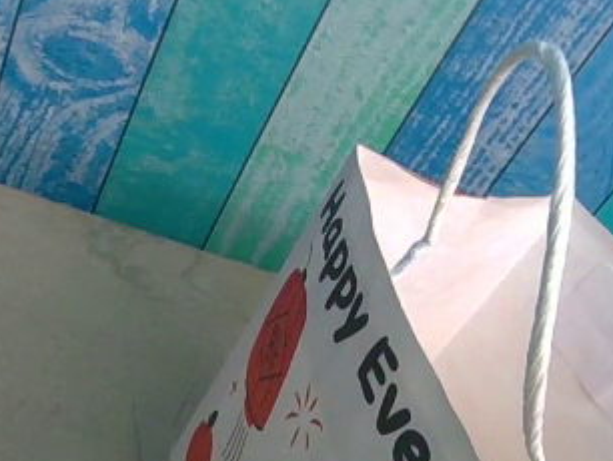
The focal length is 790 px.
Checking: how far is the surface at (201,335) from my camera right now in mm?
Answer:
554 mm
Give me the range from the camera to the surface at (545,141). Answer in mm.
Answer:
621 mm
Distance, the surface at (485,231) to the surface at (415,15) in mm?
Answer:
284 mm
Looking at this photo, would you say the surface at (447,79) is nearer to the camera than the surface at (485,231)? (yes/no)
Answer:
No
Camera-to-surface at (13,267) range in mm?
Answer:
517 mm
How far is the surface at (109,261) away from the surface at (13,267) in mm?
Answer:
74 mm
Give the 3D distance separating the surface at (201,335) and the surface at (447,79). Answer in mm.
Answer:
258 mm
